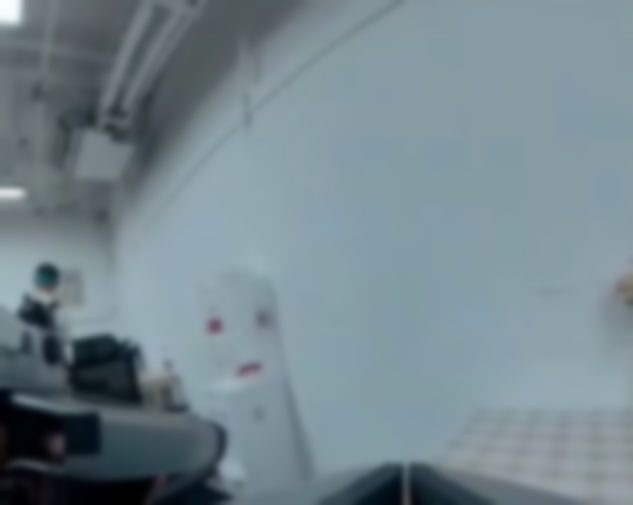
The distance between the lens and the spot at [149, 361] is 3.38 m.
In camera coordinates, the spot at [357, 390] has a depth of 1.09 m.
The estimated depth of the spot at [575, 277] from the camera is 0.57 m.
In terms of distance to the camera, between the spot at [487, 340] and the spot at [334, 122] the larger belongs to the spot at [334, 122].
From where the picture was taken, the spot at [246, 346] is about 1.42 m away.
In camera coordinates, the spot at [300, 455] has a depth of 1.35 m.
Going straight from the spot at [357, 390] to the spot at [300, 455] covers 0.58 m.
